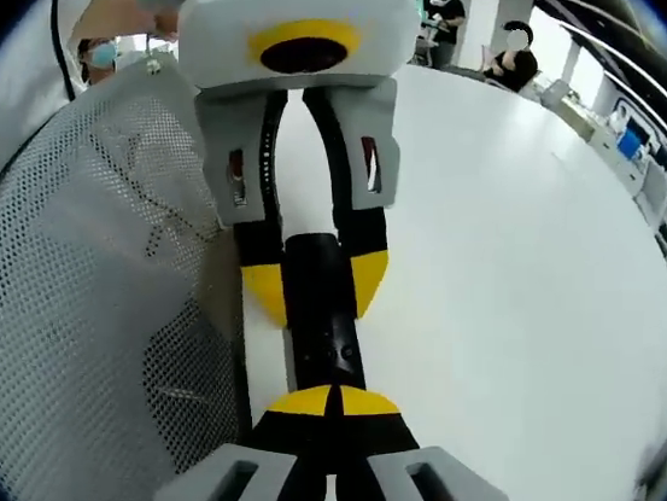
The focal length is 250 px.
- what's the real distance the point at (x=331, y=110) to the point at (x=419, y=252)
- About 13 centimetres apart.
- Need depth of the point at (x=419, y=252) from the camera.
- 19 centimetres or so.
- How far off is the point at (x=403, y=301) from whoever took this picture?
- Somewhere near 17 centimetres.
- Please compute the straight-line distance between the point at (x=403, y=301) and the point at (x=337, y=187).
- roughly 9 centimetres
